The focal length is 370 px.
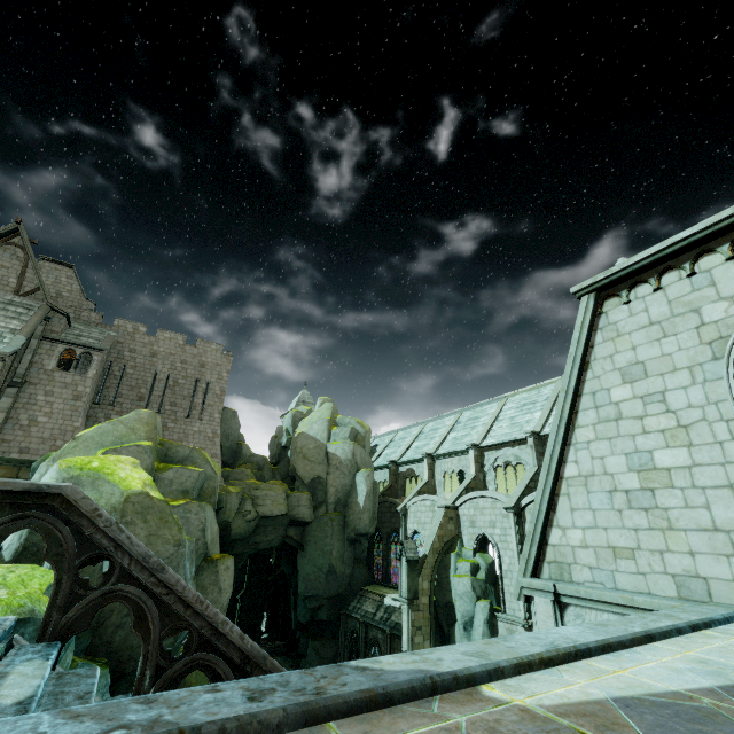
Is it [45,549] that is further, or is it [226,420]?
[226,420]

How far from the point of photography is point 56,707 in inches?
105

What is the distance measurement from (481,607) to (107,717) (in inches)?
1048

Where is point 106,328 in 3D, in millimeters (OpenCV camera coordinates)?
(-21339, -3142, 30016)

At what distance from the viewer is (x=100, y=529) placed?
3.69 m

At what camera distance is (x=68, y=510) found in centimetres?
363

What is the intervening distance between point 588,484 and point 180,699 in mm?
7738

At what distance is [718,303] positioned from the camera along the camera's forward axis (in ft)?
20.7

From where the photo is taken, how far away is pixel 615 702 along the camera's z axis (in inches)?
90.4

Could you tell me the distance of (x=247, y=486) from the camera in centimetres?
3064

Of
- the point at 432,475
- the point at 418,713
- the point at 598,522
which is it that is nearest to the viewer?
the point at 418,713

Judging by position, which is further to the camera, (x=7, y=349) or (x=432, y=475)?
(x=432, y=475)

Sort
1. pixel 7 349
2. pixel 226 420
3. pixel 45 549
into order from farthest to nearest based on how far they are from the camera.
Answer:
pixel 226 420
pixel 7 349
pixel 45 549

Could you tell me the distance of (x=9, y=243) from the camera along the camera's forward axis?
26.2 m

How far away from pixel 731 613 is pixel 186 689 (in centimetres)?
649

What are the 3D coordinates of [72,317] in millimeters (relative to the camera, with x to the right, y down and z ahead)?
(-23283, -3949, 29047)

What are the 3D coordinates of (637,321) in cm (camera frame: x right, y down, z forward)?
(541, -91, 735)

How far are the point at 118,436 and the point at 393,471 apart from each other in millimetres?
27898

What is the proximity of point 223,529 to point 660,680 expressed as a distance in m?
28.8

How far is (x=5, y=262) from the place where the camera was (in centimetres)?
2572

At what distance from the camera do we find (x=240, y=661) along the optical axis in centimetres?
398

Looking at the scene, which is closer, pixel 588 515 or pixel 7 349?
pixel 588 515

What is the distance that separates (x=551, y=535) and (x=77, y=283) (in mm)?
42645
